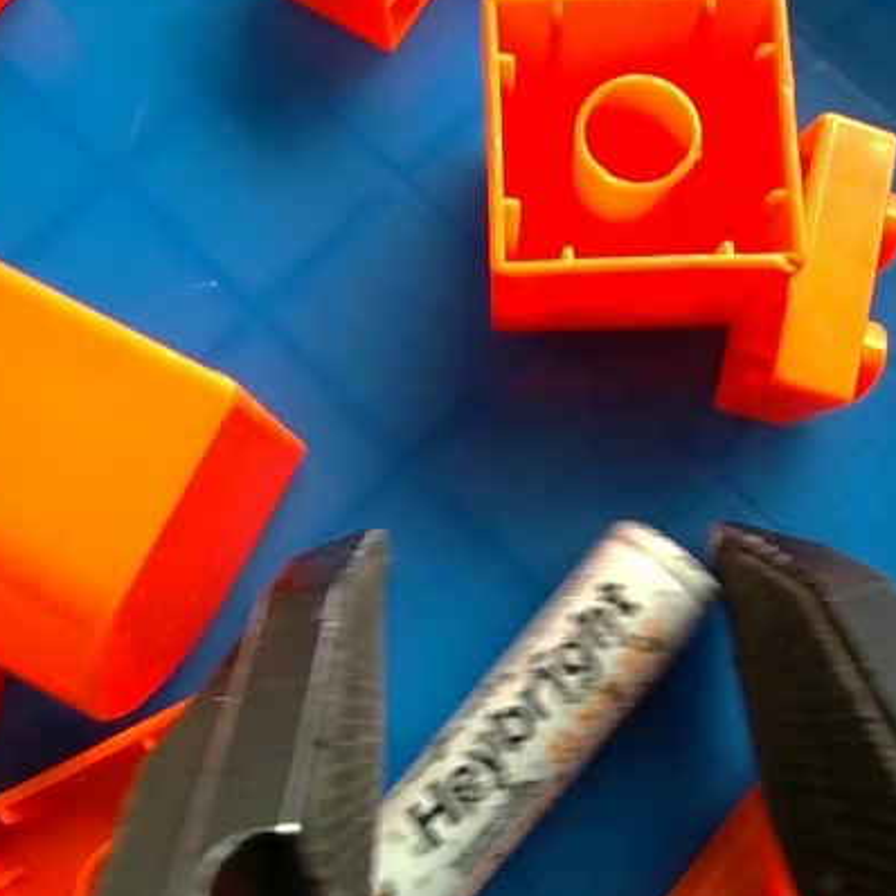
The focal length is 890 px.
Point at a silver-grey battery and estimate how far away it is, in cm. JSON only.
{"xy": [530, 755], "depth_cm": 9.3}
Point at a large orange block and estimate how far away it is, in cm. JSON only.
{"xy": [25, 473], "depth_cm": 8.5}
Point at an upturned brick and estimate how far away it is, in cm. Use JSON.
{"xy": [644, 145], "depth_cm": 10.2}
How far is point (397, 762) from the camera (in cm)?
10.6
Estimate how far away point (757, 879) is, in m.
0.091
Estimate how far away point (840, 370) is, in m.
0.097
